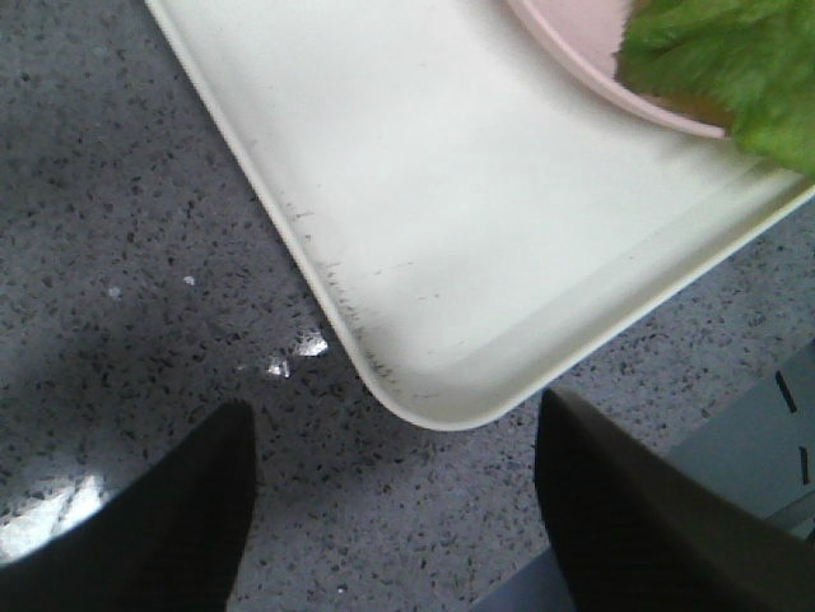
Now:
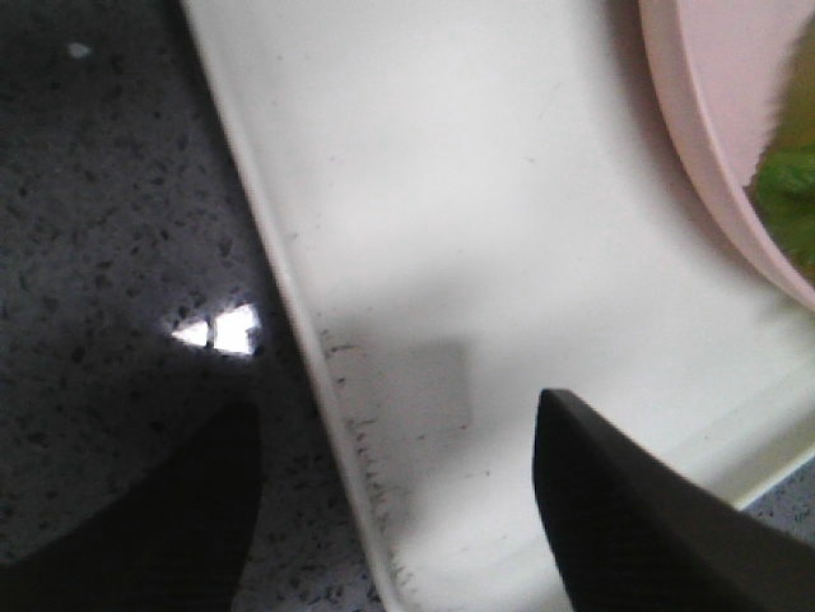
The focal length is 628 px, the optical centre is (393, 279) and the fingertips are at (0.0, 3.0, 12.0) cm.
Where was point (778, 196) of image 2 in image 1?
[647, 54]
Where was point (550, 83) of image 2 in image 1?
[426, 6]
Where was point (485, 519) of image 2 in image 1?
[444, 330]
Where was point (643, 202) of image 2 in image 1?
[525, 80]
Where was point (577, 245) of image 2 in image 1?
[477, 120]
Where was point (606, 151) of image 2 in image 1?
[484, 46]
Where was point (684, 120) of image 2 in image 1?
[529, 21]
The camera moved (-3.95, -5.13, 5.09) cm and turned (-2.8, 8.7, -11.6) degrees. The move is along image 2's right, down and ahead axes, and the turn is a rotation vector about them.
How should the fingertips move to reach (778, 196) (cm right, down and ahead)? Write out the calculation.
In image 1: (647, 54)
Lens distortion: small
With the camera's turn undone = (647, 54) rotated by (2.8, -8.7, 11.6) degrees = (586, 77)
Parallax in x = 586 - 778 = -192 px
Pixels from centre = 586 - 393 = 193 px
Depth = (focal length * move right - pixels from centre * move ahead) / parallax = (628 * (-3.95) - 193 * 5.09) / (-192) = (-2480.6 - 982.37) / (-192) = -3462.97 / (-192) = 18.0 cm
Right of the camera = (x - centre x) * depth / focal length = (778 - 393) * 18.0 / 628 = 11.0 cm
Down from the camera = (y - centre y) * depth / focal length = (196 - 279) * 18.0 / 628 = -2.4 cm
From the fingertips = (right, down, depth) - fingertips = (11.0, -2.4, 18.0) - (0.0, 3.0, 12.0) = (11.0, -5.4, 6.0) cm
Between the fingers? no
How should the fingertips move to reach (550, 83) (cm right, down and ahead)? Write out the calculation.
In image 1: (426, 6)
Lens distortion: small
With the camera's turn undone = (426, 6) rotated by (2.8, -8.7, 11.6) degrees = (389, -27)
Parallax in x = 389 - 550 = -161 px
Pixels from centre = 389 - 393 = -4 px
Depth = (focal length * move right - pixels from centre * move ahead) / parallax = (628 * (-3.95) - (-4) * 5.09) / (-161) = (-2480.6 - (-20.36)) / (-161) = -2460.24 / (-161) = 15.3 cm
Right of the camera = (x - centre x) * depth / focal length = (550 - 393) * 15.3 / 628 = 3.8 cm
Down from the camera = (y - centre y) * depth / focal length = (83 - 279) * 15.3 / 628 = -4.8 cm
From the fingertips = (right, down, depth) - fingertips = (3.8, -4.8, 15.3) - (0.0, 3.0, 12.0) = (3.8, -7.8, 3.3) cm
Between the fingers? no
